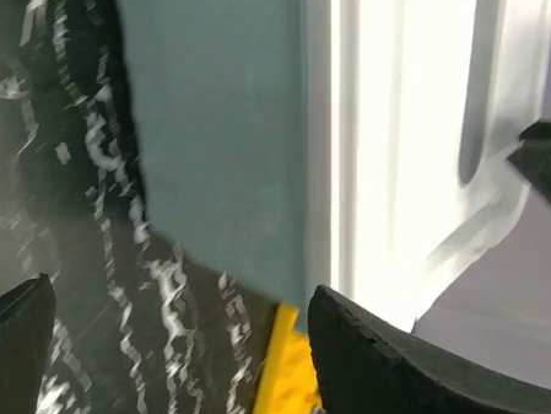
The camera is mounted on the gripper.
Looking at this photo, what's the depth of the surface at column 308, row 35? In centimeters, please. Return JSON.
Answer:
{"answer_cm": 17.6}
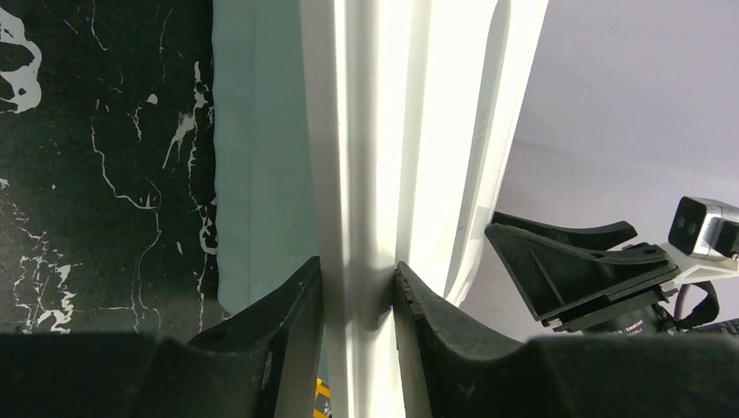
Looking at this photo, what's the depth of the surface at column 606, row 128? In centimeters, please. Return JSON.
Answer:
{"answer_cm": 54.0}
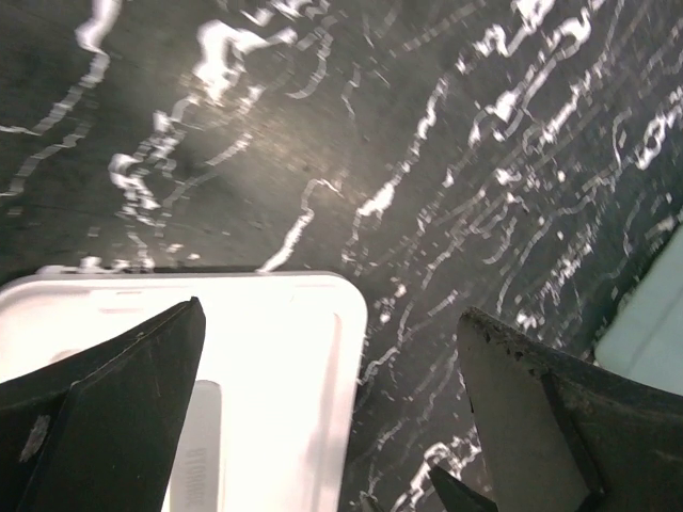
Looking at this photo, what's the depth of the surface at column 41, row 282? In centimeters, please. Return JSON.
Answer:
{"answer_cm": 22.8}
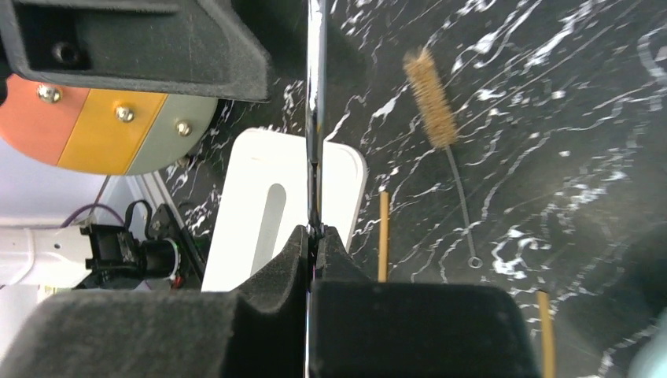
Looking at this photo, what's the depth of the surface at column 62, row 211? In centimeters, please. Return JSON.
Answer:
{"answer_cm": 71.7}
